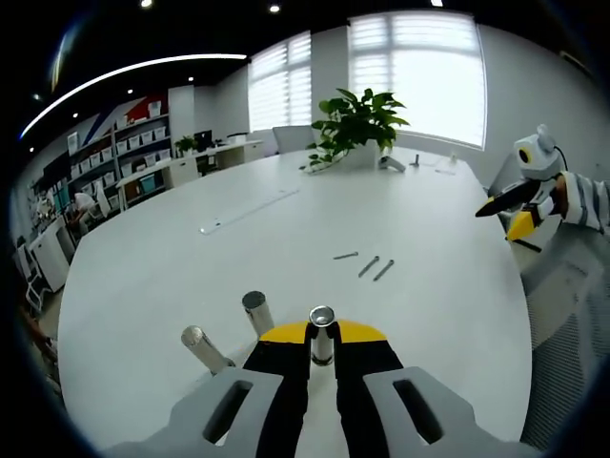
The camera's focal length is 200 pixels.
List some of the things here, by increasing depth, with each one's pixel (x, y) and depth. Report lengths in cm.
- green potted plant: [359, 129]; 73.5 cm
- gray office chair: [289, 138]; 131.6 cm
- green potted plant: [187, 144]; 240.3 cm
- white window blind: [279, 76]; 279.5 cm
- white storage bin: [159, 133]; 314.9 cm

